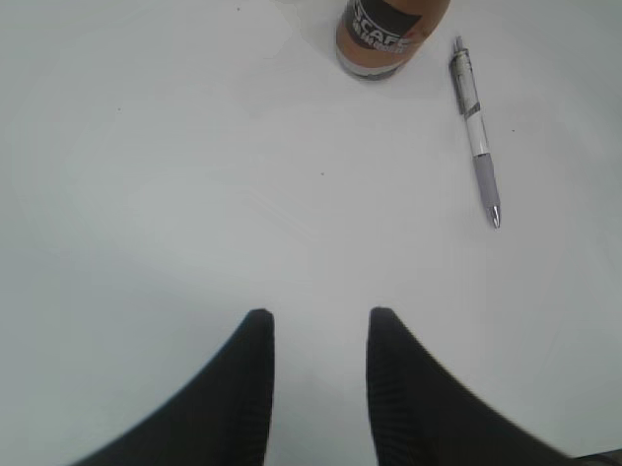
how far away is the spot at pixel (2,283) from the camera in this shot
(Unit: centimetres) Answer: approx. 30.3 cm
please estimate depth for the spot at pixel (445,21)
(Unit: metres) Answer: approx. 0.379 m
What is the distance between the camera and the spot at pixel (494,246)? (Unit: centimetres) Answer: approx. 36.2 cm
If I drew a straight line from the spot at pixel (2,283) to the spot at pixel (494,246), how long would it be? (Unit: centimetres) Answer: approx. 33.2 cm
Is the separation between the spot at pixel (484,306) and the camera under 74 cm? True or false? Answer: true
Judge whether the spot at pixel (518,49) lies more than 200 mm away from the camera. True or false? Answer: true
